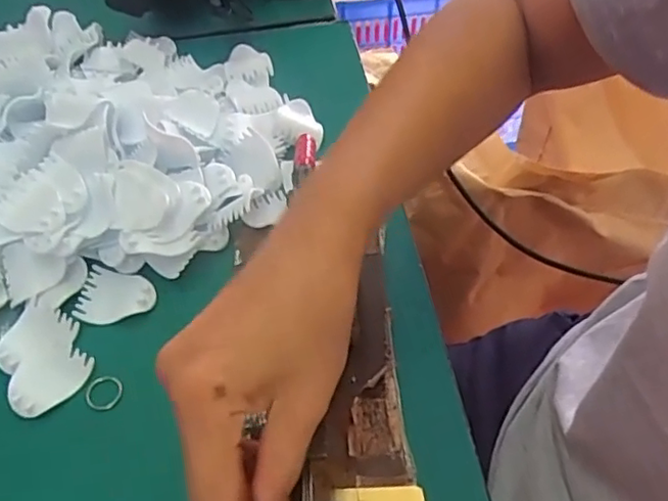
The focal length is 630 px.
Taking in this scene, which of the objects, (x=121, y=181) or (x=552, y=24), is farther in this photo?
(x=121, y=181)

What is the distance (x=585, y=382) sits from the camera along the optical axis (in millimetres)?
395

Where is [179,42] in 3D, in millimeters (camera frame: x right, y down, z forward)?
(-138, -185, 563)

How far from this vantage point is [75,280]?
402 mm

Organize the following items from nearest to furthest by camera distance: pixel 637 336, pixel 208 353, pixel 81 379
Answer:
pixel 208 353 → pixel 637 336 → pixel 81 379

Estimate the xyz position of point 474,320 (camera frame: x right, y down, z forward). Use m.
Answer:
(0.167, 0.084, 0.754)

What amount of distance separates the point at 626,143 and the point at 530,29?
524 mm

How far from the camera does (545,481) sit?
414 mm

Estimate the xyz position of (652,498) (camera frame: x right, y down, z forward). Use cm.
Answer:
(14.1, 11.0, 28.0)

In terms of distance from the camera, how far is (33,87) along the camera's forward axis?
475 mm

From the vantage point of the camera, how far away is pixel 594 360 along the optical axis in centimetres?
41.4

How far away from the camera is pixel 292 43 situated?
58.9 cm

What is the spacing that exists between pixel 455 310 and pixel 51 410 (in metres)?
0.483

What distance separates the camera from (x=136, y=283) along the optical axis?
1.325 ft

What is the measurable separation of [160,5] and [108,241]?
9.65 inches

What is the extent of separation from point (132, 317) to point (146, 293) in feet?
0.056

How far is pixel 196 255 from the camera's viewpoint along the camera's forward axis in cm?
41.0

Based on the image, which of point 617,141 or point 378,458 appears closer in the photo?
point 378,458

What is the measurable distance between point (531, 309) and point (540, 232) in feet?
0.543

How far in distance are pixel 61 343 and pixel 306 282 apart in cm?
19.4

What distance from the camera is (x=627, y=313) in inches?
17.18

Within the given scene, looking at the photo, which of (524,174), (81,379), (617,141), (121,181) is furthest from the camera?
(617,141)

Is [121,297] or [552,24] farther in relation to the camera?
[121,297]
